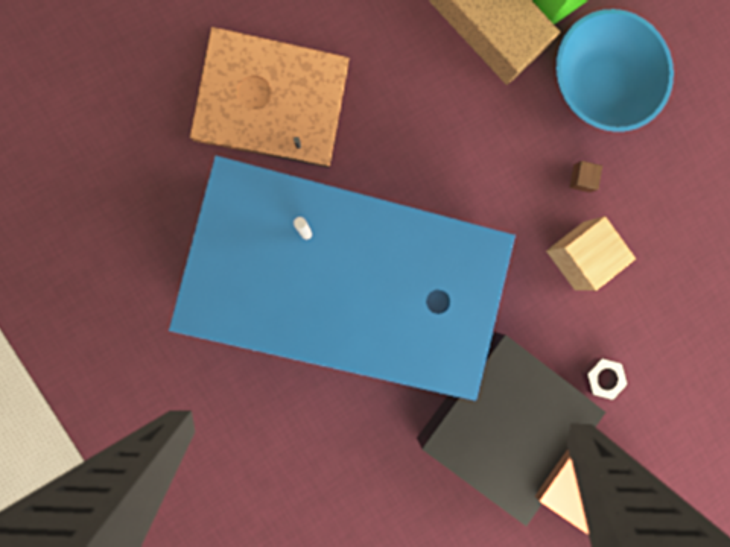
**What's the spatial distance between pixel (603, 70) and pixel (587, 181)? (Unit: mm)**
About 88mm.

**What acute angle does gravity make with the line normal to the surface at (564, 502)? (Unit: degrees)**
About 19 degrees.

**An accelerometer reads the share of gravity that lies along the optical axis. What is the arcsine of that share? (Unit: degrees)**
About 87 degrees.

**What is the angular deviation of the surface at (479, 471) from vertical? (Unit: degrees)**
About 90 degrees.

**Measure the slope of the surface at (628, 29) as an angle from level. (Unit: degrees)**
About 59 degrees.

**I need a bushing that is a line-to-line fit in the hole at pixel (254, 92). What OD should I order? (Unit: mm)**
About 23mm.

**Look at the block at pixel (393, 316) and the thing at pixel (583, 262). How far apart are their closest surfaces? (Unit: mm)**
About 47mm.

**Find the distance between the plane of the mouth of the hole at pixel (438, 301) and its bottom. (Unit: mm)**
About 7mm.

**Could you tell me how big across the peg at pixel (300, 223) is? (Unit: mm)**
About 6mm.

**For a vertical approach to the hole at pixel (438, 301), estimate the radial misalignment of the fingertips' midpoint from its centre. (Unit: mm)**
About 54mm.

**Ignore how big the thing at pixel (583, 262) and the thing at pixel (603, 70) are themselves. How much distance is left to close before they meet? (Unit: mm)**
About 62mm.

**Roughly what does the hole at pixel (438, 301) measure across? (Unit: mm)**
About 15mm.

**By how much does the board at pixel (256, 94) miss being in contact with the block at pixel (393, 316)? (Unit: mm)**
About 20mm.

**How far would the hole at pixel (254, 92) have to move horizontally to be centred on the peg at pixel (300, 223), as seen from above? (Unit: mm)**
About 109mm.

